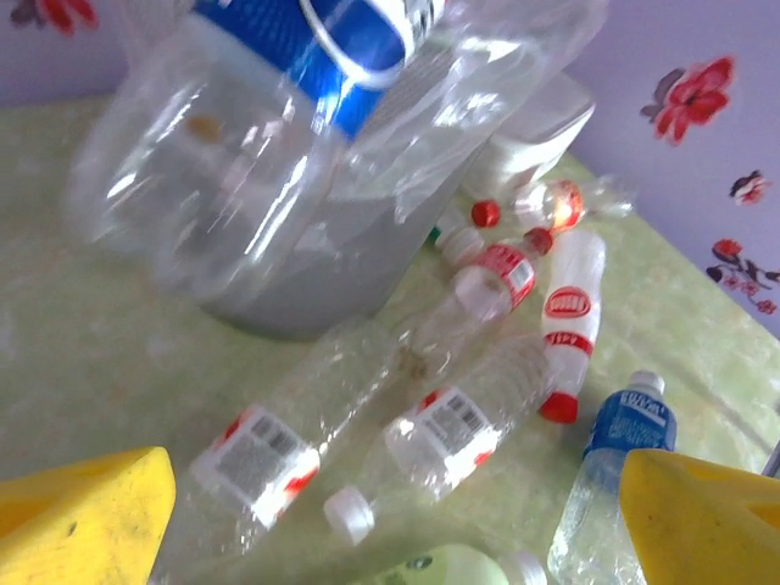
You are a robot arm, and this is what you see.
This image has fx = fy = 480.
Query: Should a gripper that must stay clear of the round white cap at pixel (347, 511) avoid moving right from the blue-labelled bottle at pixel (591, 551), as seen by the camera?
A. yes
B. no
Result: B
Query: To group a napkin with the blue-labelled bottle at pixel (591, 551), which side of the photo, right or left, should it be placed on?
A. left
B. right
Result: B
